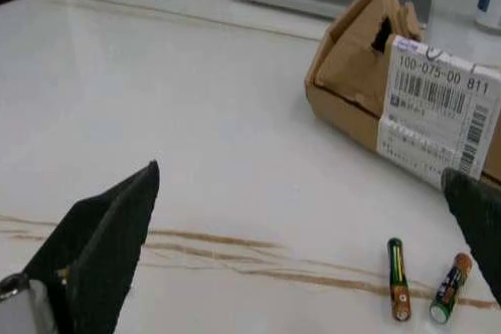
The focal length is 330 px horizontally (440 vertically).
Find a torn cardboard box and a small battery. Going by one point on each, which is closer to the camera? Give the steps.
Torn cardboard box: pixel (423, 107), depth ≈ 23.2 cm
Small battery: pixel (443, 305), depth ≈ 18.3 cm
Comparison: 18.3 < 23.2
Closer to the camera: small battery
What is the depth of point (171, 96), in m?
0.34
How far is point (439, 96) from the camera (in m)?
0.22
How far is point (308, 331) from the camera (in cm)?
18.4
